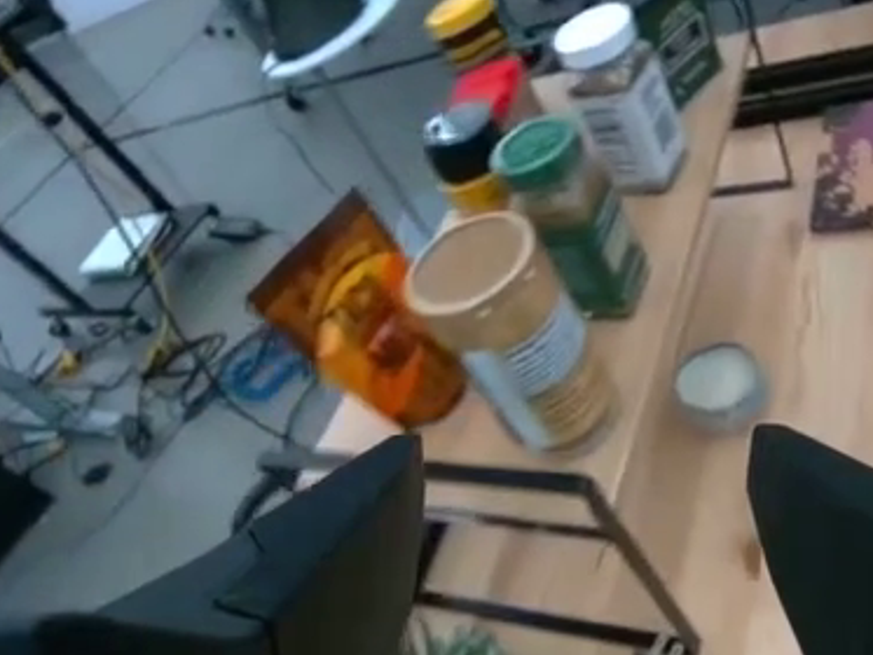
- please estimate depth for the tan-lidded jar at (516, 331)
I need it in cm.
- 29.9 cm.
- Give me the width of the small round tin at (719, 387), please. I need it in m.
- 0.058 m.
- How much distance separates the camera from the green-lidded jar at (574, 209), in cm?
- 35.8 cm.
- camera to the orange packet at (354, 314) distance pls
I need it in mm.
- 382 mm.
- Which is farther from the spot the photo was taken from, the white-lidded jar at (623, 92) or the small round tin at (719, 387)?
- The small round tin.
